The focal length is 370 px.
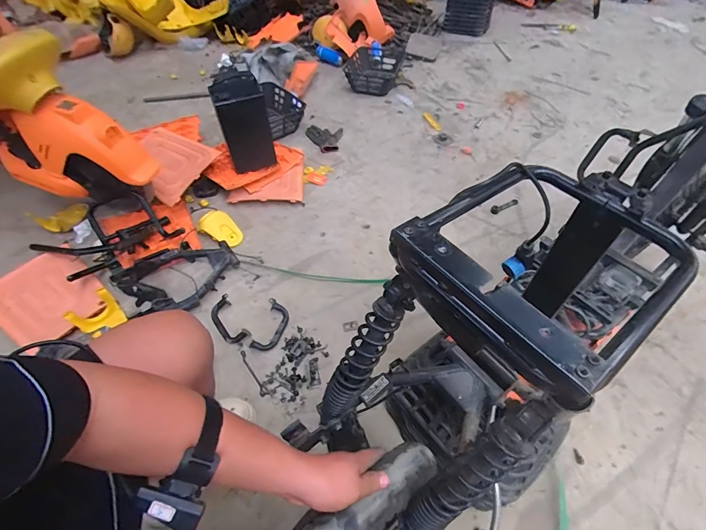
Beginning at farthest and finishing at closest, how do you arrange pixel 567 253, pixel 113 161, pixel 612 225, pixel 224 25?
pixel 224 25
pixel 113 161
pixel 567 253
pixel 612 225

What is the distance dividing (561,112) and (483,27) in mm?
971

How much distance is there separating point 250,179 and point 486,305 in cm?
121.0

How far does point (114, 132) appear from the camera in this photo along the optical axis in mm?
1017

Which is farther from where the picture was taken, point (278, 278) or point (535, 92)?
point (535, 92)

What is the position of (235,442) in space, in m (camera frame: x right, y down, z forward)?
(-0.125, 0.189, 0.392)

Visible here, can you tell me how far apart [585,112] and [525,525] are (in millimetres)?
1795

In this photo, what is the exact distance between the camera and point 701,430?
34.21 inches

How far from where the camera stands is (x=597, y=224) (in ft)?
1.51

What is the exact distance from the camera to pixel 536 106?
1.80 m

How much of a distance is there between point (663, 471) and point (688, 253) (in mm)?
731

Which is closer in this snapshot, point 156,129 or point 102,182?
point 102,182

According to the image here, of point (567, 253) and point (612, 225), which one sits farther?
point (567, 253)

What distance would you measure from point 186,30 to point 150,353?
2.29 metres

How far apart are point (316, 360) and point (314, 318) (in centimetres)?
12.0

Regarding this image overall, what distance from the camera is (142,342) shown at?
450 millimetres

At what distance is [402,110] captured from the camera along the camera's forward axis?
5.837ft

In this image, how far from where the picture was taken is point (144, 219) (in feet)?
4.13

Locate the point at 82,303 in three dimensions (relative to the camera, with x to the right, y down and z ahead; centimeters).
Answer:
(-77.0, 10.8, 104.7)

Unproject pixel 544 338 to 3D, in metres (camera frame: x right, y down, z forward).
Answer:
(0.150, 0.058, 0.289)

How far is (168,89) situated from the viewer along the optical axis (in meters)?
1.91

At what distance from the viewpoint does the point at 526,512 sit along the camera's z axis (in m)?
0.77

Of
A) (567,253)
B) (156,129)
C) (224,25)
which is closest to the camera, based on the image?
(567,253)
